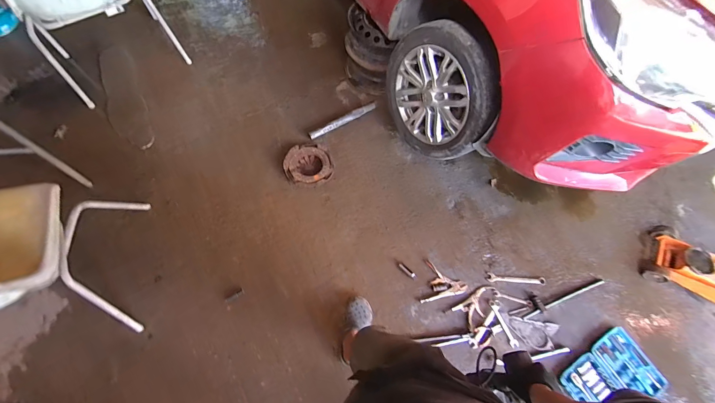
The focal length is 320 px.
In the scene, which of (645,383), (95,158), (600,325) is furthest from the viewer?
(95,158)

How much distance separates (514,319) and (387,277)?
1.860ft

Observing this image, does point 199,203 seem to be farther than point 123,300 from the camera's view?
Yes

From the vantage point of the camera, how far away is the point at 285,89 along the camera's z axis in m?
1.770

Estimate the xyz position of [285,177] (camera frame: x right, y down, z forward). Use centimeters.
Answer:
(-36.1, -11.8, 160.3)

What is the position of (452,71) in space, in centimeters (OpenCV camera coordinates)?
(37.0, -50.5, 125.2)

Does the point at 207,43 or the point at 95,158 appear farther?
the point at 207,43

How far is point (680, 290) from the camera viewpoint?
1405 mm

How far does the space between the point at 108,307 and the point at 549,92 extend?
1.849 metres

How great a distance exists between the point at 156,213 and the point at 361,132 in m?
1.075

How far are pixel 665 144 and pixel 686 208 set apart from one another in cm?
89.5

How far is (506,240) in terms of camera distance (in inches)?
60.68

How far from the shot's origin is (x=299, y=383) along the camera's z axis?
1.277 metres

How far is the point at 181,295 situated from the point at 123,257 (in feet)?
1.103

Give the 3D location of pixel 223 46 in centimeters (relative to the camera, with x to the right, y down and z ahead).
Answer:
(-79.6, -91.8, 190.5)

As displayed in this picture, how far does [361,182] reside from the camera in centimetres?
161.2

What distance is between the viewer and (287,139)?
171.5cm

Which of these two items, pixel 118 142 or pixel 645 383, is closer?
pixel 645 383

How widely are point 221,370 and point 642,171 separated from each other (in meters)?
1.746

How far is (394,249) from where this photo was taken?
147.6 centimetres

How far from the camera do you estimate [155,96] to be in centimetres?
174.2

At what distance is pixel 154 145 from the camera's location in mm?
1649

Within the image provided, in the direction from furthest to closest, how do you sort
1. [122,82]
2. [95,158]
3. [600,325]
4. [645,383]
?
[122,82] → [95,158] → [600,325] → [645,383]
